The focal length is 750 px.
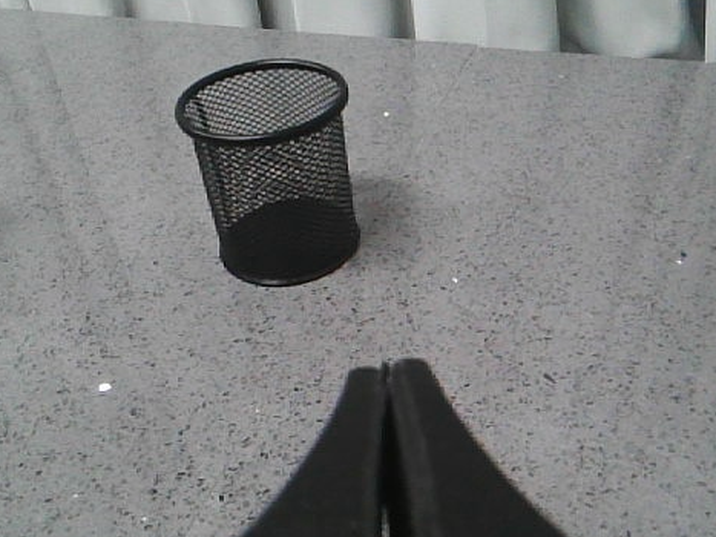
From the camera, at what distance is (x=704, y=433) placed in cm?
31.6

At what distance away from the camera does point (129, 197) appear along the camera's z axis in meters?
0.504

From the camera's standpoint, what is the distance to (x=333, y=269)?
42.2cm

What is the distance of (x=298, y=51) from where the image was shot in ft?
2.188

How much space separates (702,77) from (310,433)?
1.378 ft

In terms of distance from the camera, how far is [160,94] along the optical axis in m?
0.621

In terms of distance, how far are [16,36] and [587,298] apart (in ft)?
2.101

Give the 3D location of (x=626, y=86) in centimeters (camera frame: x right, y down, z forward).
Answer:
(20.5, -13.9, 55.9)

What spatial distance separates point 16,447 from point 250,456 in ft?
0.350

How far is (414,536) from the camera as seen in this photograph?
7.2cm

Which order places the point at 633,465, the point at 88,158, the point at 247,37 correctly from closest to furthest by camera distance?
1. the point at 633,465
2. the point at 88,158
3. the point at 247,37

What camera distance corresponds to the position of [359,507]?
0.251ft

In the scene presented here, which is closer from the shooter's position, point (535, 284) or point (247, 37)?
point (535, 284)

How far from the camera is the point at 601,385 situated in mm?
340

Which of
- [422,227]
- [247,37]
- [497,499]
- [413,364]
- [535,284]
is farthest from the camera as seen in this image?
[247,37]

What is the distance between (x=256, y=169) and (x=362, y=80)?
25.9 centimetres

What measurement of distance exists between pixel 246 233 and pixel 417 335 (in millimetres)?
109

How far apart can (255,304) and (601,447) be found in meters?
0.190

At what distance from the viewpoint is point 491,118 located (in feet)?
1.777

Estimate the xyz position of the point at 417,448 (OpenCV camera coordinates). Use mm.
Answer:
(7, 20, 87)

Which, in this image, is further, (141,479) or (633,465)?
(141,479)

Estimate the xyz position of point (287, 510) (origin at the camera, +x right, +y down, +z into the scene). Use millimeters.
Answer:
(-7, 24, 77)
